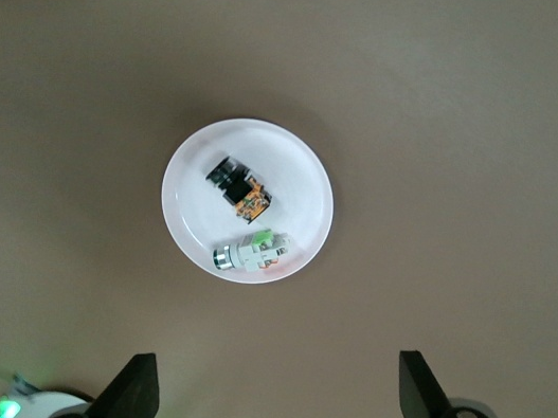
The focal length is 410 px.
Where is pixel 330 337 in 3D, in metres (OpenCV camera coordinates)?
(0.064, 0.158, 0.500)

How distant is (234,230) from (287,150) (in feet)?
0.357

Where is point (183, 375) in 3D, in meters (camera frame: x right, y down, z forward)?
(-0.124, 0.218, 0.543)

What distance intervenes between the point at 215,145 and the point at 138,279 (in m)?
0.197

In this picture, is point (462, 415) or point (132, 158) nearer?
point (462, 415)

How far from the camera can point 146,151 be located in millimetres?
449

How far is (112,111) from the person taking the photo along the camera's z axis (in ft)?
1.437

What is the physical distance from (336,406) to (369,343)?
109mm

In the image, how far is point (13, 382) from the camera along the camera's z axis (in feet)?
1.896

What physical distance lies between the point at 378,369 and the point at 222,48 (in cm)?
41.7

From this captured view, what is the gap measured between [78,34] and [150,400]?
39.2 cm

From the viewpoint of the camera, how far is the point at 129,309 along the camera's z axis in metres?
0.518

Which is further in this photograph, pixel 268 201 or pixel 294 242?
pixel 294 242

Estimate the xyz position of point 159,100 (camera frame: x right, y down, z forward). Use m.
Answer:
(-0.122, -0.112, 0.429)

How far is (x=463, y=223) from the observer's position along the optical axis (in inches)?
17.11

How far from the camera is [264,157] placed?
0.428 m

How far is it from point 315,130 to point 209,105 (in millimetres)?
111

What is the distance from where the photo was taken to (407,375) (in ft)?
0.437

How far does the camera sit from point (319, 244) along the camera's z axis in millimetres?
446

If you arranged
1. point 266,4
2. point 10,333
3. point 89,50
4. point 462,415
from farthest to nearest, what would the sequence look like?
point 10,333 → point 89,50 → point 266,4 → point 462,415

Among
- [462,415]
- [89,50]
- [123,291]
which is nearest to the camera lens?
[462,415]

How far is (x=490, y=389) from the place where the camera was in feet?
1.642

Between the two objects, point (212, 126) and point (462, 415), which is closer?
point (462, 415)
